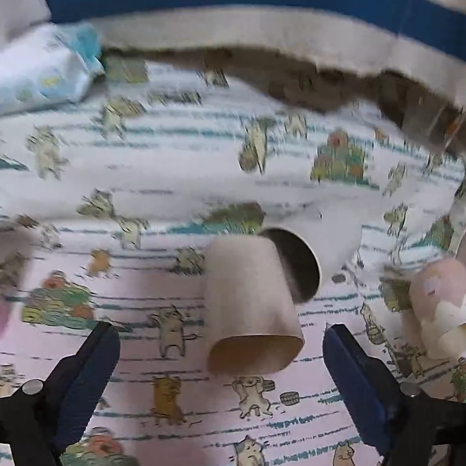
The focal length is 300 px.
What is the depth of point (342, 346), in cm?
9.0
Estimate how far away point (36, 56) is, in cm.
17.4
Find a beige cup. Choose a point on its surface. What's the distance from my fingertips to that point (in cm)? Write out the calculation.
Where the fingertips would meet: at (218, 323), depth ≈ 13.1 cm
Beige cup: at (251, 319), depth ≈ 19.2 cm
Ahead = object depth - fingertip depth = 19.2 - 13.1 = 6.1 cm
Right of the fingertips ≈ 2.1 cm
Down from the fingertips ≈ 1.4 cm
Total distance = √(ahead² + right² + down²) = √(6.1² + 2.1² + 1.4²) = 6.6 cm
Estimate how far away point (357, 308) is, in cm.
29.4
